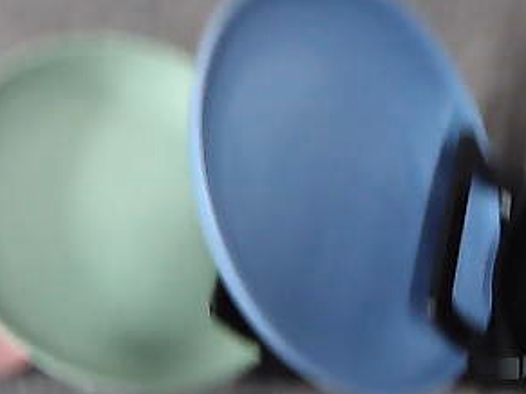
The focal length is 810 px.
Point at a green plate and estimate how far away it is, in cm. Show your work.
Position in the image: (73, 243)
Endpoints: (43, 47), (122, 392)
Size in the image = √((122 - 43)² + (392 - 47)²) = 354 px
Real size ≈ 18.3 cm
Depth = focal length · real size / size in the image = 810 · 18.3 / 354 = 41.9 cm
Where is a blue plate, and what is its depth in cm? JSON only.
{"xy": [331, 103], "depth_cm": 37.3}
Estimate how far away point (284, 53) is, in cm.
34.6
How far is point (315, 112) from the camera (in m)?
0.366
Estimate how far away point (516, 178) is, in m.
0.418
